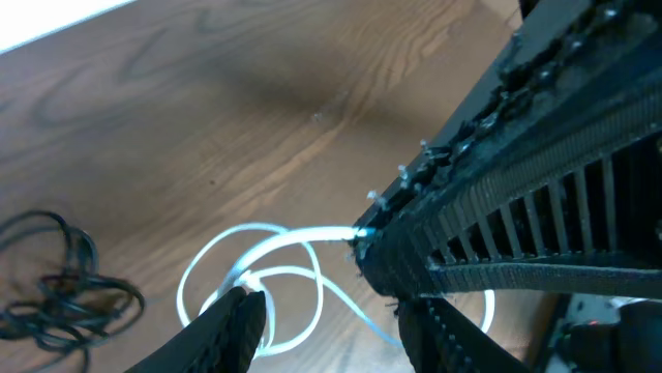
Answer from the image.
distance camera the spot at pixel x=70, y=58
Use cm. The camera is 41.5cm from the spot at pixel x=70, y=58.
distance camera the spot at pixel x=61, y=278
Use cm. The camera is 32.0cm from the spot at pixel x=61, y=278.
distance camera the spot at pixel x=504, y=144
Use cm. The camera is 6.1cm from the spot at pixel x=504, y=144.
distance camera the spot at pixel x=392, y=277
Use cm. The camera is 7.7cm from the spot at pixel x=392, y=277.
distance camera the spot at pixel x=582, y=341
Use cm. The camera is 38.7cm from the spot at pixel x=582, y=341.
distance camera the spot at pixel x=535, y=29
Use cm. The camera is 7.0cm from the spot at pixel x=535, y=29.
